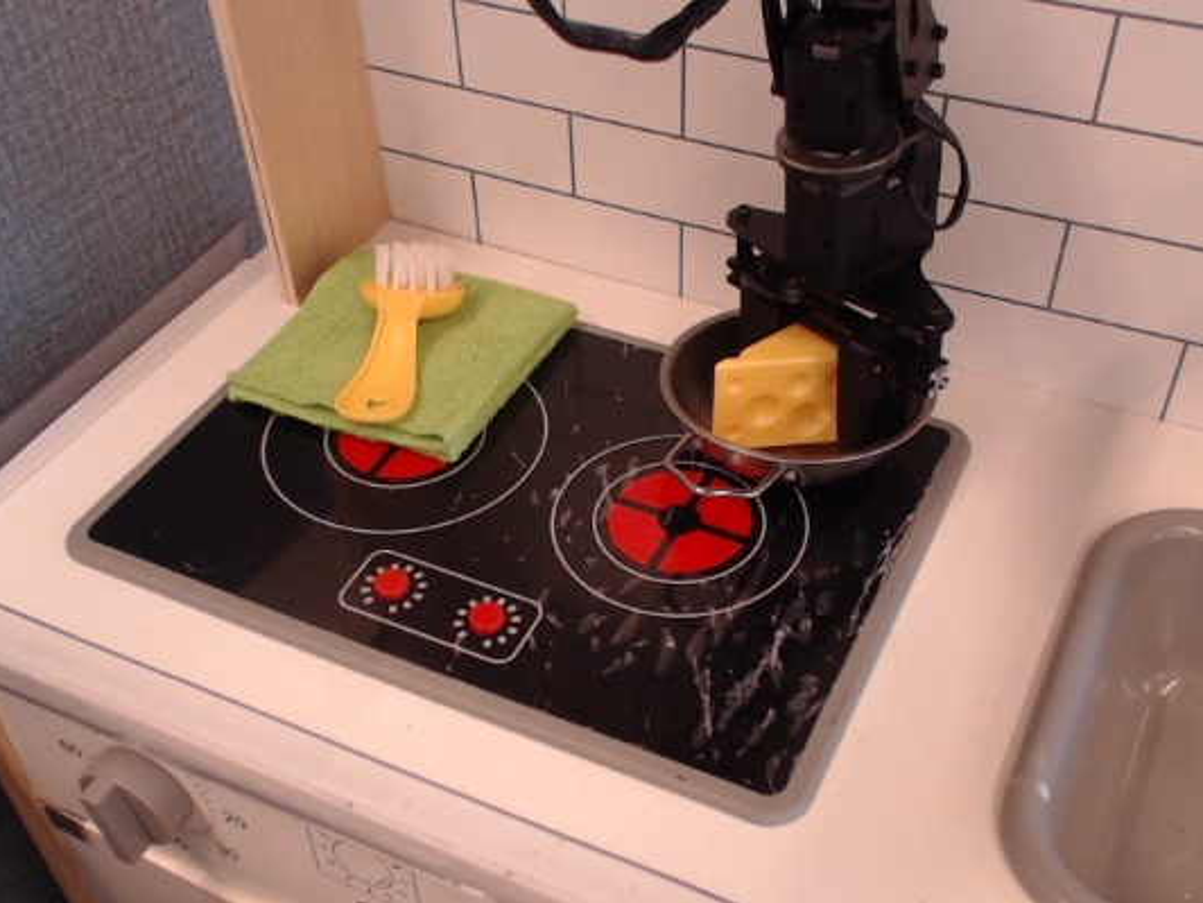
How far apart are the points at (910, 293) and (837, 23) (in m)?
0.087
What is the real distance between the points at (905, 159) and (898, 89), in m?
0.032
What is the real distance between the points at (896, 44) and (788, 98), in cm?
4.0
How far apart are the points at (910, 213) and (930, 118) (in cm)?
3.1
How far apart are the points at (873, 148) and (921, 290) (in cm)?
5.0
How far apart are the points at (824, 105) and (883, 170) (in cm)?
2.8
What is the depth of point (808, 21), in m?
0.424
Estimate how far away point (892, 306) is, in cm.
44.7
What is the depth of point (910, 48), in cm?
40.9
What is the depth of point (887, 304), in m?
0.448
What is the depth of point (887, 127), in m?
0.435
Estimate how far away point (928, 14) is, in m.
0.415
